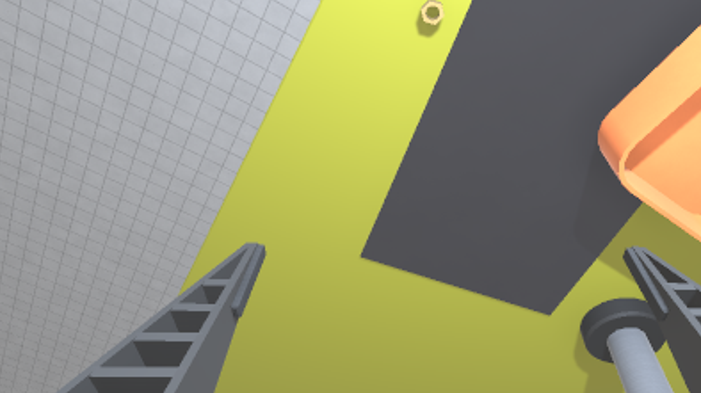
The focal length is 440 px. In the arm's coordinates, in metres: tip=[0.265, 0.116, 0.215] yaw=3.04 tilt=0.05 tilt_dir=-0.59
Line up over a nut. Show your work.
Nut: at (436, 4)
Spot straight below the gripper: (438, 26)
Error right in the picture ≈ -0.002 m
Error up in the picture ≈ 0.019 m
Picture right, in the arm's axes = (cos(yaw), sin(yaw)) = (cos(3.04), sin(3.04)) = (-0.995, 0.101)
Picture up, in the arm's axes = (-sin(yaw), cos(yaw)) = (-0.101, -0.995)
Move = error right * picture right + error up * picture up = -0.002 * (-0.995, 0.101) + 0.019 * (-0.101, -0.995) = (0.000, -0.019) m
New position = tip + move = (0.265, 0.116) + (0.000, -0.019) = (0.265, 0.097) m
Distance to move = sqrt(0.000^2 + (-0.019)^2) = 0.019 m
Lined up before moving (within 0.02 m)? 0.019 < 0.02, so yes
